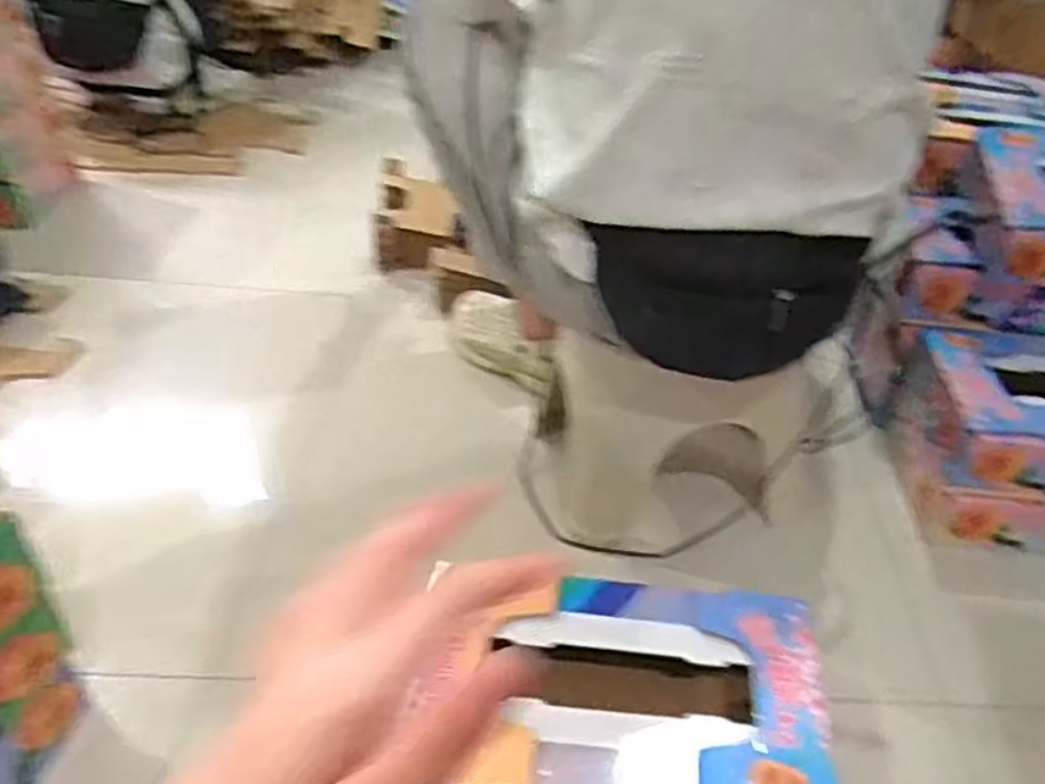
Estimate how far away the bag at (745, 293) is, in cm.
77.0
